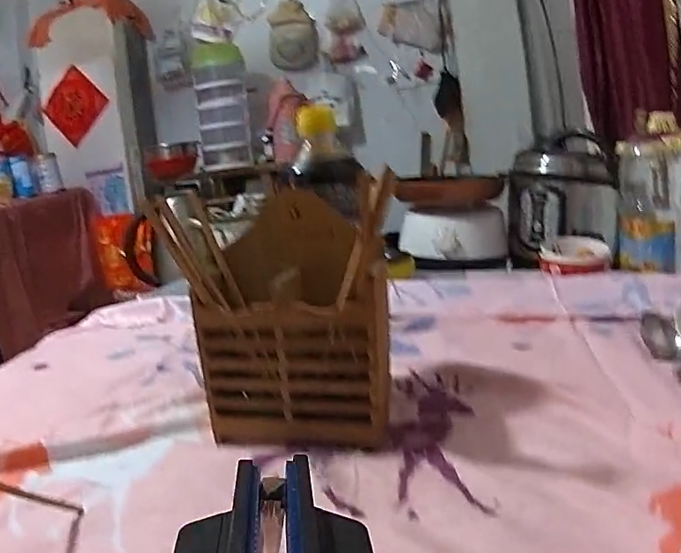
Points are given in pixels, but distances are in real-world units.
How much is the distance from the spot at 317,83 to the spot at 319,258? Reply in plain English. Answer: Roughly 2285 millimetres in a straight line.
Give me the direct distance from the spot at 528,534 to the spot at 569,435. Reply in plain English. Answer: Approximately 123 millimetres.
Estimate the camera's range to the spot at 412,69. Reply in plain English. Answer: Roughly 2495 millimetres from the viewpoint.
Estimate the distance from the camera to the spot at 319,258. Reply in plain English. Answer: I'd say 438 millimetres.
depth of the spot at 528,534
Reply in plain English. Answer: 278 millimetres from the camera.
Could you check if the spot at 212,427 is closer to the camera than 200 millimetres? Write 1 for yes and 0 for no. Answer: 0
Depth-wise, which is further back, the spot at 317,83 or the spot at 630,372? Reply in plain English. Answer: Looks like the spot at 317,83.
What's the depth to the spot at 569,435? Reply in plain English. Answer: The spot at 569,435 sits about 378 millimetres away.
